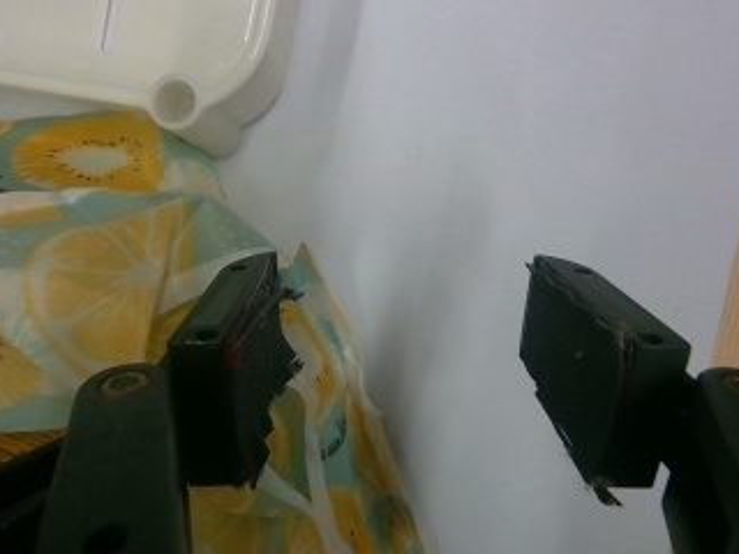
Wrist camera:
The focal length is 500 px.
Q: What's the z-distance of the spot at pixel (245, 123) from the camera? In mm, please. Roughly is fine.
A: about 179mm
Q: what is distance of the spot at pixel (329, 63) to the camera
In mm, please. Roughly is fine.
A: about 177mm
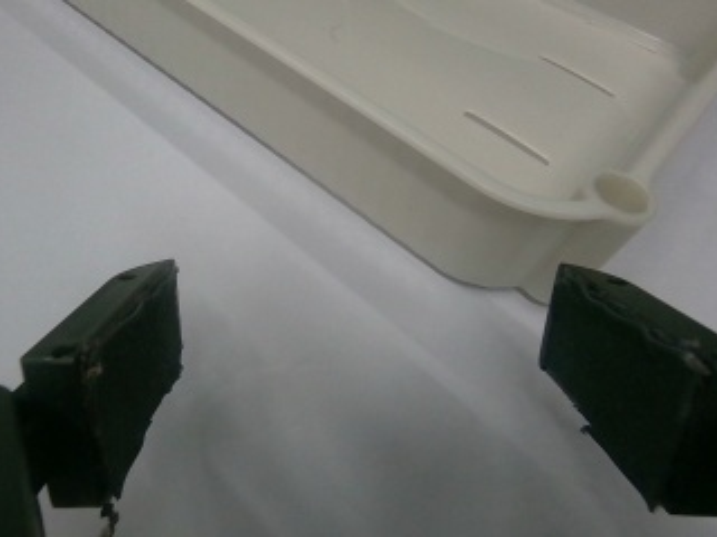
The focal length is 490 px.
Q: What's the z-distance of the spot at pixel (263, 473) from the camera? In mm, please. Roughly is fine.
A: about 104mm
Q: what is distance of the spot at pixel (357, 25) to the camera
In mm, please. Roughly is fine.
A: about 211mm
